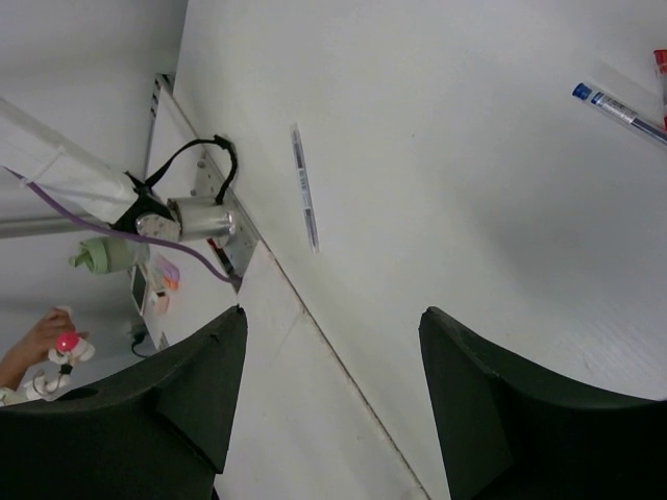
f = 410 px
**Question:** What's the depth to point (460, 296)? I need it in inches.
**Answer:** approximately 13.8 inches

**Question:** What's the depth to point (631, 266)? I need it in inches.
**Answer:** approximately 10.0 inches

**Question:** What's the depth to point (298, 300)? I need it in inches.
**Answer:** approximately 20.8 inches

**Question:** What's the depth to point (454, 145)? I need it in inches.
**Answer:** approximately 13.1 inches

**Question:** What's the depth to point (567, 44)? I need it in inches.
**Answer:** approximately 10.3 inches

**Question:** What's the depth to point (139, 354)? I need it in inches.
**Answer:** approximately 54.2 inches

